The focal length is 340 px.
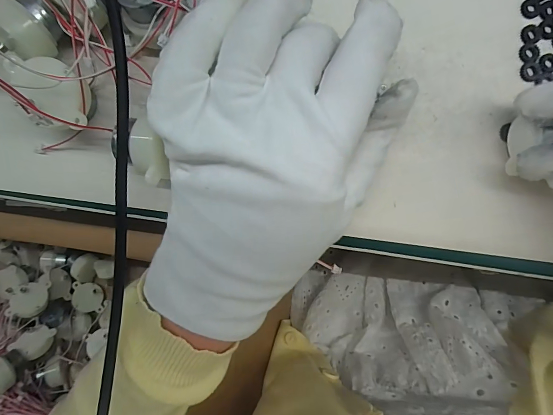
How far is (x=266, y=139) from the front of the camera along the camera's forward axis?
12.7 centimetres

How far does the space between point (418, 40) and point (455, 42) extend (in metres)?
0.021

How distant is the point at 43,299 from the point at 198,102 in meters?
0.333

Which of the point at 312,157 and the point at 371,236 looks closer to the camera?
the point at 312,157

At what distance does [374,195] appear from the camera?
0.616 ft

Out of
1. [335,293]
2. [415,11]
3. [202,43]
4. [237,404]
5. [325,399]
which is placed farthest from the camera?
[335,293]

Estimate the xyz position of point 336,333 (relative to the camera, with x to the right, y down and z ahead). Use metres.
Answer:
(0.055, 0.115, 0.327)

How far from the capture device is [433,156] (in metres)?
0.191

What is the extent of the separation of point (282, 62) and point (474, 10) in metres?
0.131

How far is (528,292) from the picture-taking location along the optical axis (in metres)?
0.330

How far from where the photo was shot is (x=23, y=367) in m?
0.326

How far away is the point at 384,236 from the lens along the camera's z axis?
7.54 inches

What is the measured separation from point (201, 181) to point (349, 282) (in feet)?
0.776

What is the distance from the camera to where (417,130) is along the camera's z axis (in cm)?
18.8

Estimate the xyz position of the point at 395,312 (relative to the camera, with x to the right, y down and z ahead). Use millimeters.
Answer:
(104, 91, 311)

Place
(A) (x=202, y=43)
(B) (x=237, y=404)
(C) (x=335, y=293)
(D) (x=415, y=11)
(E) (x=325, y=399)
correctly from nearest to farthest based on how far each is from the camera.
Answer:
(A) (x=202, y=43) → (D) (x=415, y=11) → (E) (x=325, y=399) → (B) (x=237, y=404) → (C) (x=335, y=293)

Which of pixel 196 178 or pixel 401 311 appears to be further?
pixel 401 311

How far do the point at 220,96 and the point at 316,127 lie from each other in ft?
0.130

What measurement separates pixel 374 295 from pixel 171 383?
0.216 meters

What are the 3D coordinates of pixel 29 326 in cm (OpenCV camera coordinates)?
(-26.1, 12.4, 35.3)

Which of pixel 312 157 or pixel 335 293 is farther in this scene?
pixel 335 293

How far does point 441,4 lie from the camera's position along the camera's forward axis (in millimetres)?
184

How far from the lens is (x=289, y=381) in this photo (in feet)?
0.886
